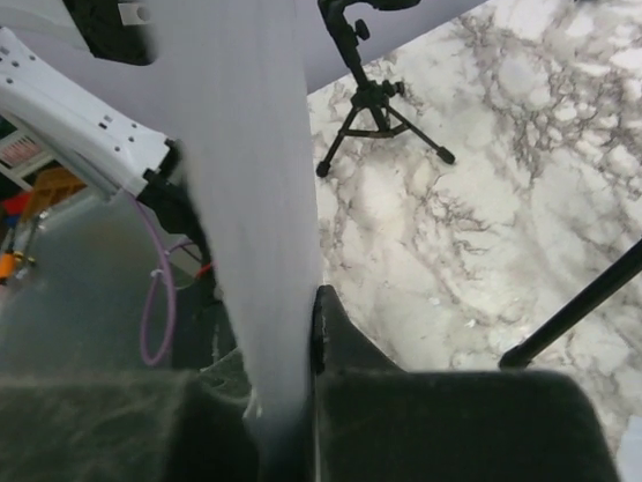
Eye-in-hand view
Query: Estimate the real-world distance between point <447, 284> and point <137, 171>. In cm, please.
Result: 33.6 cm
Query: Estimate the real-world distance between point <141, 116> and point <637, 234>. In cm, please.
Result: 73.3 cm
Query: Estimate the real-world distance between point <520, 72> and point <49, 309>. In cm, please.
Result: 75.7 cm
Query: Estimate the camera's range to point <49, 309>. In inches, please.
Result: 28.0 in
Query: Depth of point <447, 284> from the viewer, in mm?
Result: 425 mm
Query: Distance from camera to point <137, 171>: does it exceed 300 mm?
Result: yes
